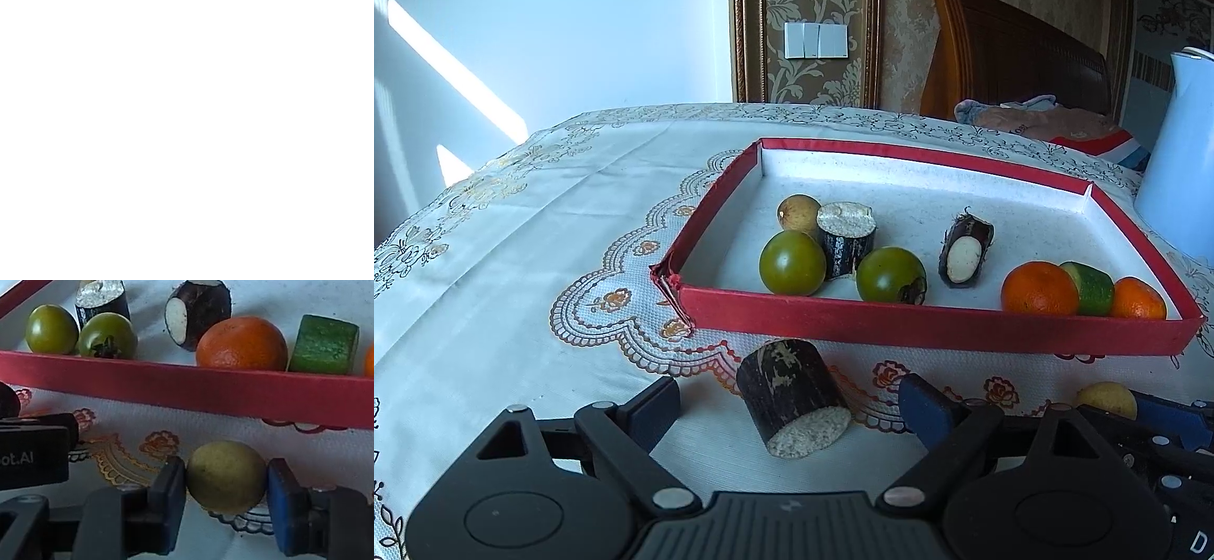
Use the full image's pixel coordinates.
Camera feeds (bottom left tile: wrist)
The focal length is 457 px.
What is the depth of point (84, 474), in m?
0.196
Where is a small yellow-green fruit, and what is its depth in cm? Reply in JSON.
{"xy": [225, 476], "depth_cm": 13.4}
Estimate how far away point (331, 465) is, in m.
0.181
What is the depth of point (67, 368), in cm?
22.7
